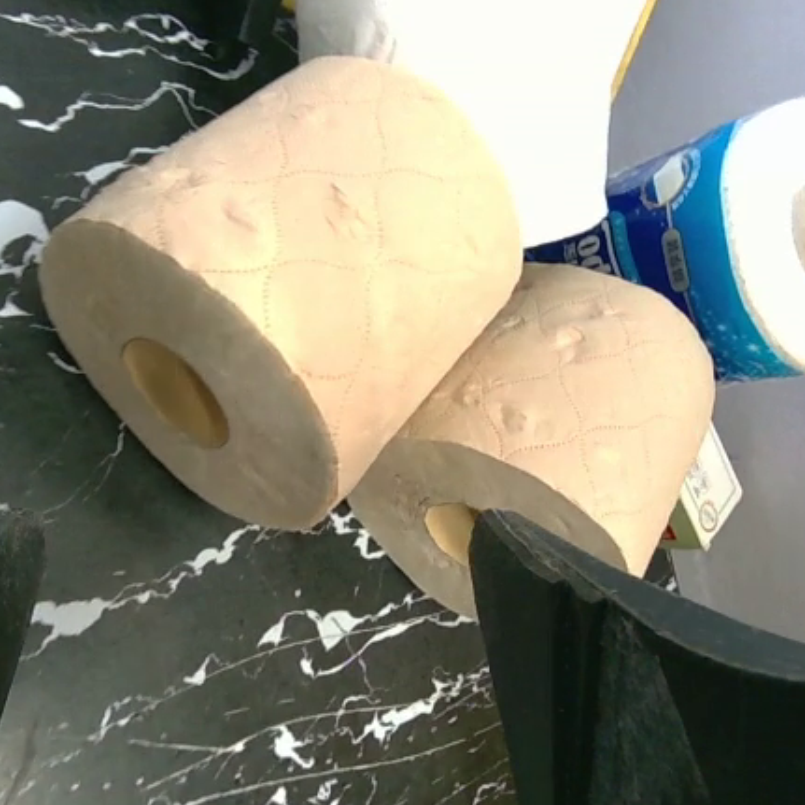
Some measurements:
Someone named the side of the tan roll located at (268, 292) that the white roll located at (525, 58) is on and got it wrong. Which side did they name, left or right?
Left
To crop this photo so the white roll located at (525, 58) stays in but the tan roll located at (268, 292) is cut off, which side should I trim from, left or right?
Left
